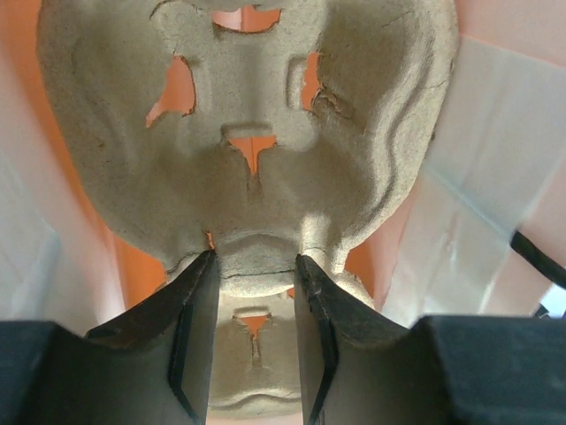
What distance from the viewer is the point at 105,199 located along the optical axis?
11.3 cm

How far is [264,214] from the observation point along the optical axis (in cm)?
13.9

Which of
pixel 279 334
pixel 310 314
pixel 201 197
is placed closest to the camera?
pixel 310 314

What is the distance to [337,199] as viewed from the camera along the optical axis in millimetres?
140

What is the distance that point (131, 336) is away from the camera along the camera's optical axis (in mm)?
69

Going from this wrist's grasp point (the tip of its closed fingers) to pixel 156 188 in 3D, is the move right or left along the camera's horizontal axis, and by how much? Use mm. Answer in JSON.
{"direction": "left", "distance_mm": 32}

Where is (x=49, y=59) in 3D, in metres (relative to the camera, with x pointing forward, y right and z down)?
(0.087, -0.056, -0.036)

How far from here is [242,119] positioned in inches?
5.30

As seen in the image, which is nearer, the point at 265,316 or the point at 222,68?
the point at 222,68

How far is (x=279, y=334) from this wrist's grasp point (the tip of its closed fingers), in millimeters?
37

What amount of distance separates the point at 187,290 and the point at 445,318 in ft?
0.25

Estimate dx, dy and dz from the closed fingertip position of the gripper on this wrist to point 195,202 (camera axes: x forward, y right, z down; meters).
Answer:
(-0.011, -0.020, -0.022)

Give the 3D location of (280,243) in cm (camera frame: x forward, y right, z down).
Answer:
(14.1, -0.1, 1.1)

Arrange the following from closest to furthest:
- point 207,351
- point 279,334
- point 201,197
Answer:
point 207,351, point 201,197, point 279,334

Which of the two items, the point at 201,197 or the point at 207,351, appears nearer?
the point at 207,351

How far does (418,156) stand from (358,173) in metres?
0.02

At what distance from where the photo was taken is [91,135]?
10.1cm

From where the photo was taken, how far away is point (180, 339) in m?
0.08

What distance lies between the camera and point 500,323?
0.116 ft

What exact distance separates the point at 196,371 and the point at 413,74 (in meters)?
0.09

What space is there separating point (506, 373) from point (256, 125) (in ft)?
0.38

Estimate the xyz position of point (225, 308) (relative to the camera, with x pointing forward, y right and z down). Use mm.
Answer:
(157, -24, 40)

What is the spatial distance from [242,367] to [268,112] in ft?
0.34

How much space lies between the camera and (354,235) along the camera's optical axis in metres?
0.14

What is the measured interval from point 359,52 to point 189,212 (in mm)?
76

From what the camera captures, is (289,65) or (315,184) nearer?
(289,65)

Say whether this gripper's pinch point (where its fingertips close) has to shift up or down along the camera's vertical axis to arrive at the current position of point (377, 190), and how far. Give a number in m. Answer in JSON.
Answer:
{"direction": "up", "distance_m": 0.026}
